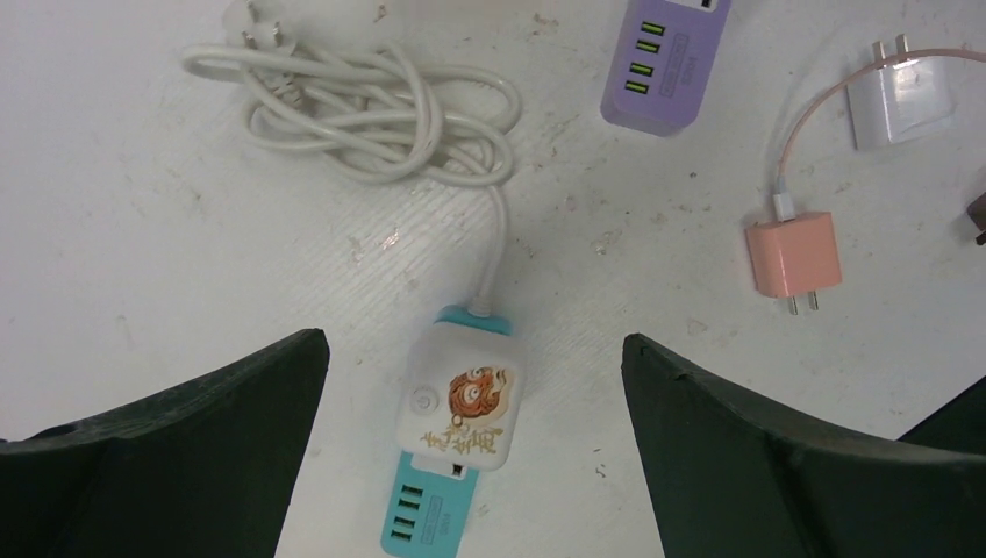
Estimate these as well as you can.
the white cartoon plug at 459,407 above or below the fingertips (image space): Below.
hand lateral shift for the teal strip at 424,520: Left: 35 mm.
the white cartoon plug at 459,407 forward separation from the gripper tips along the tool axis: 23 mm.
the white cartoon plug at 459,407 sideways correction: Left: 9 mm.
